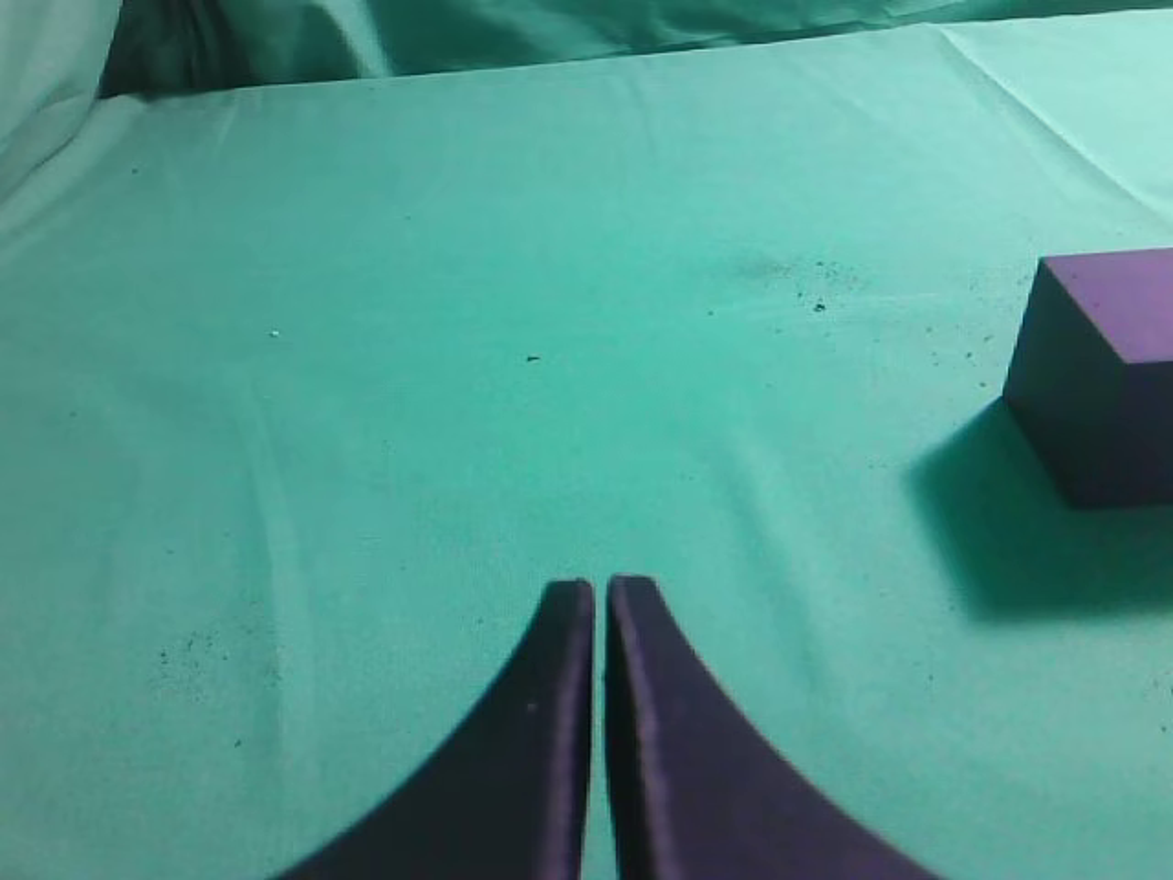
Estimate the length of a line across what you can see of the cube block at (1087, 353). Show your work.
Physical size ≈ 8.5 cm
Edges: (1087, 255), (1087, 508)
Apparent size = 508 - 255 = 253 px
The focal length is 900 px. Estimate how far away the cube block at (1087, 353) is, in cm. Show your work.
Depth = focal length * physical size / apparent size = 900 * 8.5 / 253 = 30.2 cm
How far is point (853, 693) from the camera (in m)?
0.255
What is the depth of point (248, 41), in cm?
65.8
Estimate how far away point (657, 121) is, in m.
0.566
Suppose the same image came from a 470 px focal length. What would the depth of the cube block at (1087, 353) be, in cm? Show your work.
Depth = focal length * physical size / apparent size = 470 * 8.5 / 253 = 15.8 cm
